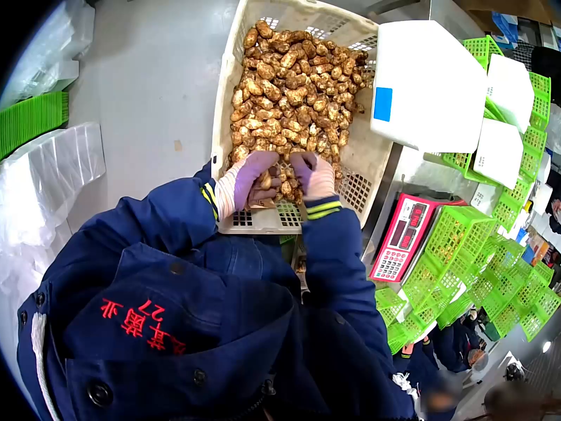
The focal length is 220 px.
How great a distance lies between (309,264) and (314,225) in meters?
0.074

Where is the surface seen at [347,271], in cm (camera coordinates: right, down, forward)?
(11.5, 10.4, 34.7)

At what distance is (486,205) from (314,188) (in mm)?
741

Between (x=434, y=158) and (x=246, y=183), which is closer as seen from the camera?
(x=246, y=183)

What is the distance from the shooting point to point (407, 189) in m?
0.528

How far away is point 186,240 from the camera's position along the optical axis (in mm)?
312

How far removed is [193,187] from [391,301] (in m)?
0.763

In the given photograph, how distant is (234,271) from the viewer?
348 mm

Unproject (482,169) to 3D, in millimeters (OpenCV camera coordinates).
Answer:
(563, -133, 400)

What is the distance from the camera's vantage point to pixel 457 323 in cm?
113.4

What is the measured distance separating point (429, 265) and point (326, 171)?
395mm

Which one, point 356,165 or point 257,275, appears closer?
point 257,275

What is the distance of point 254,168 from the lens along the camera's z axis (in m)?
0.355

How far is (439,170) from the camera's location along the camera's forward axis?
514 millimetres

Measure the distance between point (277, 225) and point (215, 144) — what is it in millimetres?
215

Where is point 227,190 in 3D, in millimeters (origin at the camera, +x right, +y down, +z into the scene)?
(-87, -33, 344)

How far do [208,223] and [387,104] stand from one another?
34.7 cm

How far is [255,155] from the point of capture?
396 mm

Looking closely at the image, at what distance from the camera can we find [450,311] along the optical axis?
3.587ft

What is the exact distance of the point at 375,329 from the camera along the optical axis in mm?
283
